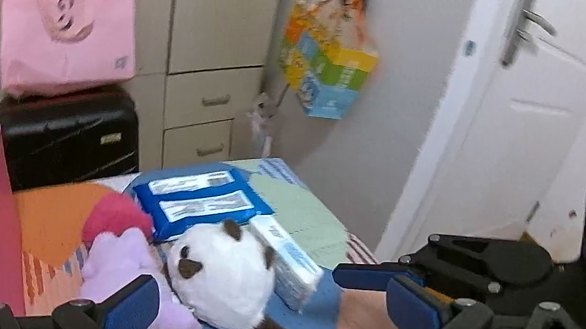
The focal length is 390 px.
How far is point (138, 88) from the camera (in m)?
1.055
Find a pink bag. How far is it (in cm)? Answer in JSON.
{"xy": [67, 29], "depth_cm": 73.3}
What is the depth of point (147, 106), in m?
1.106
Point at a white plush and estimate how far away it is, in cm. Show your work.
Position in the image: (227, 294)
Endpoints: (174, 243), (266, 302)
Apparent size = √((266 − 174)² + (302 − 243)²) = 109 px
Physical size ≈ 8.0 cm
Depth = focal length × physical size ÷ apparent size = 390 × 8.0 ÷ 109 = 28.6 cm
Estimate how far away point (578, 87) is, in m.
0.994
